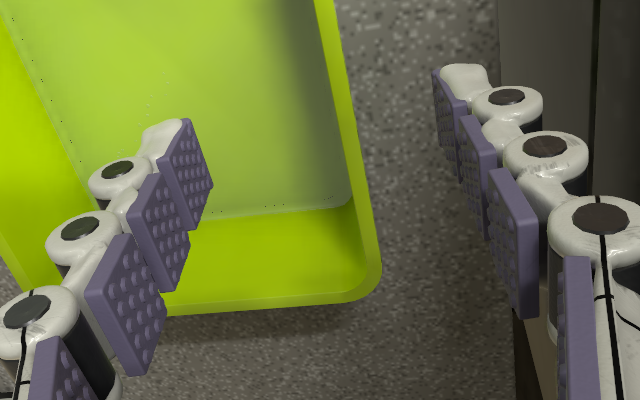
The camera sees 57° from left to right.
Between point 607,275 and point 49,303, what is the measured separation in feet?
0.28

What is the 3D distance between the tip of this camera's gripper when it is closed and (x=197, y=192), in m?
0.03

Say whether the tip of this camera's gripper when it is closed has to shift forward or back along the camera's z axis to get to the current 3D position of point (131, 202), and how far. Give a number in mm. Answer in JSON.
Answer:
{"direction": "back", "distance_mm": 24}

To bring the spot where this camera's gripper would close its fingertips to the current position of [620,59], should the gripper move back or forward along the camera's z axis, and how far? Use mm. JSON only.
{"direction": "forward", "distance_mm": 128}

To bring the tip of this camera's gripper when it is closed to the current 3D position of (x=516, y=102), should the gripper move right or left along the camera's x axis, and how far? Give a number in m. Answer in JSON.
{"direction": "right", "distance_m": 0.043}

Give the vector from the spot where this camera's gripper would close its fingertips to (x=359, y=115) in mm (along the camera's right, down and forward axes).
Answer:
(27, -45, 236)

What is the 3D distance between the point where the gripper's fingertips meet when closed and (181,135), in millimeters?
36

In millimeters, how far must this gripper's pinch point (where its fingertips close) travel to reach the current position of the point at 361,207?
176

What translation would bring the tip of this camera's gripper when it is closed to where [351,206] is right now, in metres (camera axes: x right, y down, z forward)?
(0.023, 0.015, 0.255)

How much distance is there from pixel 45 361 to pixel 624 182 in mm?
283

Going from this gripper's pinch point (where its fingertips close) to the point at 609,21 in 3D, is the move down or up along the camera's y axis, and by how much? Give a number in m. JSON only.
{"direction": "up", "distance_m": 0.077}

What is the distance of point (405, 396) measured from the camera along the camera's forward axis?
1.749 feet

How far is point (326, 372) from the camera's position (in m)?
0.53

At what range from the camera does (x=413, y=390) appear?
1.730ft

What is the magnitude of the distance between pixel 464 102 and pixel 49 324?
3.78 inches

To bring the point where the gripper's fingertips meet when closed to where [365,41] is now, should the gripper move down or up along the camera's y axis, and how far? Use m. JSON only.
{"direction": "up", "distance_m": 0.086}

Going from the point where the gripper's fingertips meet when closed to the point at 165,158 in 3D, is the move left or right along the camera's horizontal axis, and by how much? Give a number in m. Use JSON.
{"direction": "left", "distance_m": 0.036}

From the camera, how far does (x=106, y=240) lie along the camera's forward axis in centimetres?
11.5

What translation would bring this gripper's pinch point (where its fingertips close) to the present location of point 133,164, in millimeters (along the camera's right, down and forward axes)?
(-43, 2, -10)

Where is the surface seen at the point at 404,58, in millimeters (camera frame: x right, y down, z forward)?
(52, -87, 361)
